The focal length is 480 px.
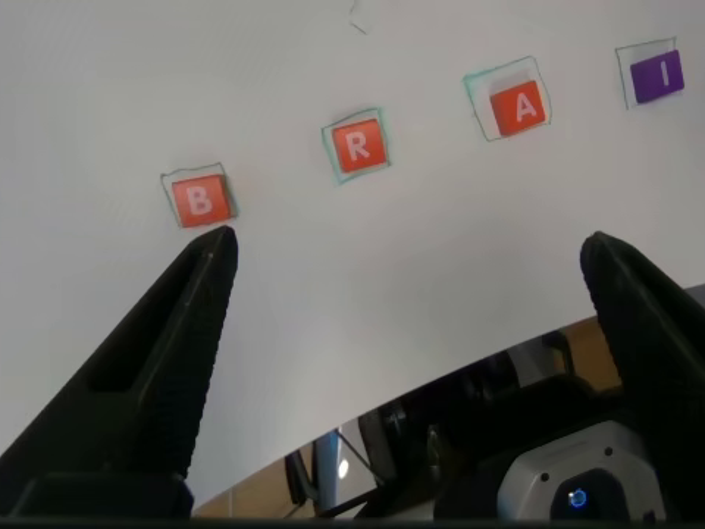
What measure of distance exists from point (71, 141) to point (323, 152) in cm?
15.7

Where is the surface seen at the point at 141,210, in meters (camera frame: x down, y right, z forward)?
(-0.035, -0.136, 0.311)

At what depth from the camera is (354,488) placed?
889mm

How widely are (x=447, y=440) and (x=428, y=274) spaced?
0.612 ft

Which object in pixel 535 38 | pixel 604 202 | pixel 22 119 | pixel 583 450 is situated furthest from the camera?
pixel 583 450

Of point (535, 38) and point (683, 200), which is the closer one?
point (535, 38)

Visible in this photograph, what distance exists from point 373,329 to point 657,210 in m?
0.249

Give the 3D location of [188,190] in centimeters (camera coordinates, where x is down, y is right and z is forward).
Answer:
(-4.6, -10.2, 30.0)

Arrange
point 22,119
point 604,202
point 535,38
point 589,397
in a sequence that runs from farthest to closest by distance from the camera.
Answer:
point 589,397 → point 604,202 → point 535,38 → point 22,119

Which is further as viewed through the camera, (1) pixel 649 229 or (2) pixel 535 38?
(1) pixel 649 229

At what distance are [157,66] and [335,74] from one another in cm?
11.2

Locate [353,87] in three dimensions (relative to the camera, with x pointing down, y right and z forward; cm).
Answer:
(-11.9, 0.1, 31.9)

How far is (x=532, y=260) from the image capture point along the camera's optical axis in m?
0.362

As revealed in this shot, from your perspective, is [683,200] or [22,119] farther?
[683,200]

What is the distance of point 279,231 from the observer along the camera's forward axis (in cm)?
32.8

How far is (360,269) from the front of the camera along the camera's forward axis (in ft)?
1.121

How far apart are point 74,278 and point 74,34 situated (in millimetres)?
150

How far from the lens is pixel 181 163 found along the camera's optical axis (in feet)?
1.017

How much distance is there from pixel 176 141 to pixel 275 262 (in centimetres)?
10.0

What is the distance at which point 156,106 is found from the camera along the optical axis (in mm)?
302

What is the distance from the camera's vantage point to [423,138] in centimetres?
33.2

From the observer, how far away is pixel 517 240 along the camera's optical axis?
0.357 m

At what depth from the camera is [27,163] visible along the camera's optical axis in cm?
29.6
